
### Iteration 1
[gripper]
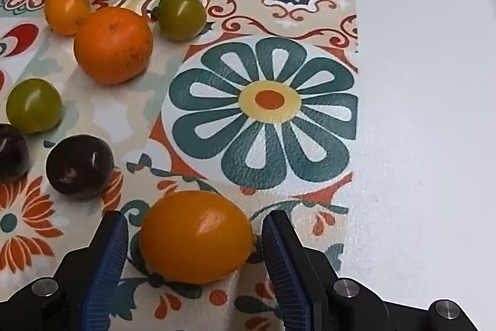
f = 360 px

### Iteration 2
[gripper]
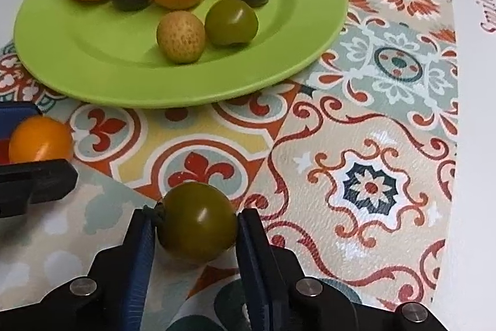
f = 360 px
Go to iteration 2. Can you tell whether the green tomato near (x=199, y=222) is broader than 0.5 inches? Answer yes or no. Yes.
